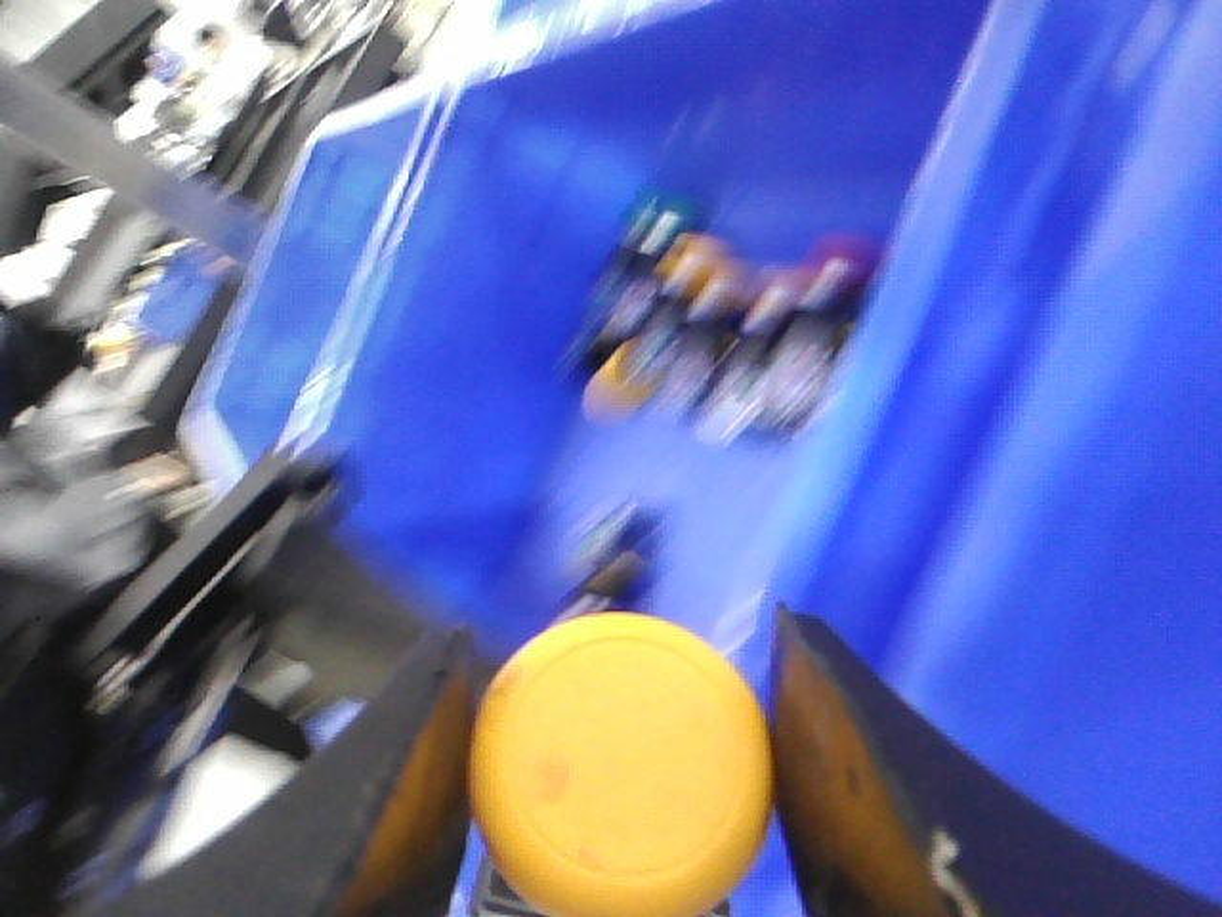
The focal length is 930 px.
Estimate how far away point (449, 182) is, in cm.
57.8
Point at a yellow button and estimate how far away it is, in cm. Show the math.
Position in the image: (621, 765)
Edges: (472, 765), (770, 765)
Span in pixels = 770 - 472 = 298 px
Actual span: about 3.4 cm
Depth = focal length * actual span / span in pixels = 930 * 3.4 / 298 = 10.6 cm
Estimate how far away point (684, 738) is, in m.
0.108
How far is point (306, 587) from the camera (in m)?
0.194
